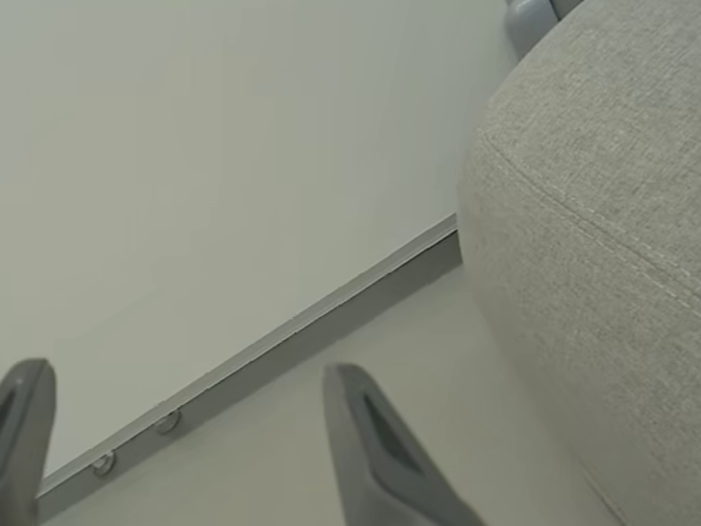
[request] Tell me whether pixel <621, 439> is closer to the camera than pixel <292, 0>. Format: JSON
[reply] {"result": true}
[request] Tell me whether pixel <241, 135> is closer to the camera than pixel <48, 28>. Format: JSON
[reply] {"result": false}
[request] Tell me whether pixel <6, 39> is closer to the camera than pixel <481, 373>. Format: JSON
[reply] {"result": true}
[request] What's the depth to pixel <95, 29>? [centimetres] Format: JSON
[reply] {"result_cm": 53.7}
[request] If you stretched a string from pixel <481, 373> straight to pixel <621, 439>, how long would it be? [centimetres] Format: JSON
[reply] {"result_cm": 37.5}
